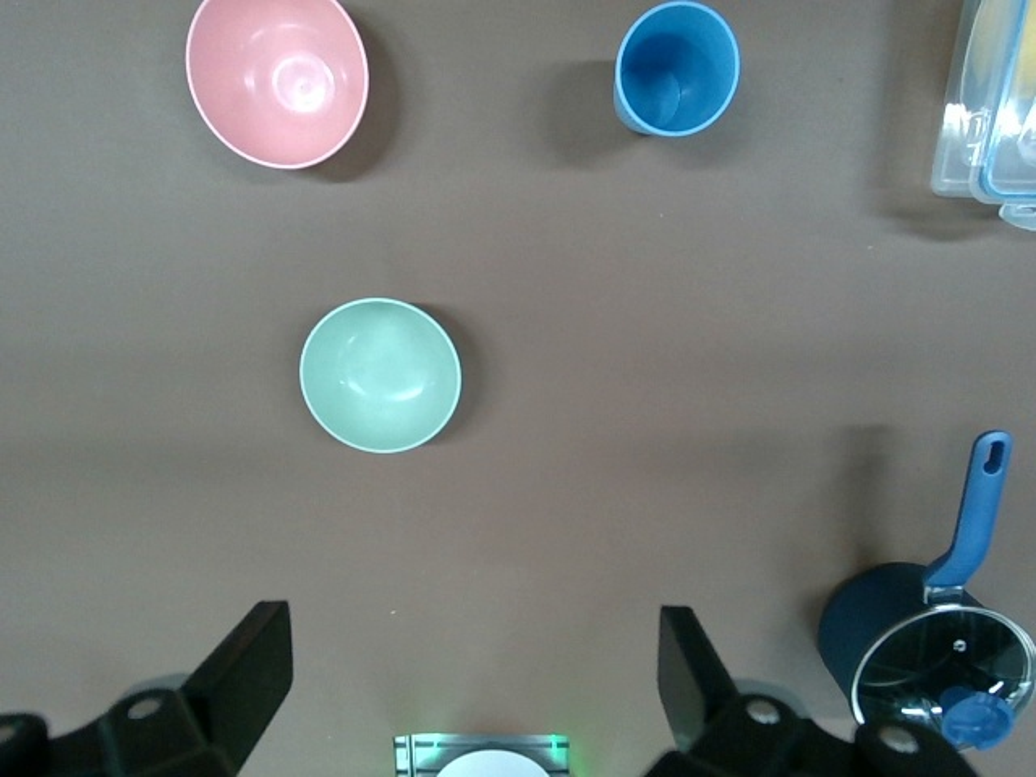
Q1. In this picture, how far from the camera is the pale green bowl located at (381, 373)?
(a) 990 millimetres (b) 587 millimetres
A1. (b) 587 millimetres

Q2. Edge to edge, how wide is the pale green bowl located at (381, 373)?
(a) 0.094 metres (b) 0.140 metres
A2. (b) 0.140 metres

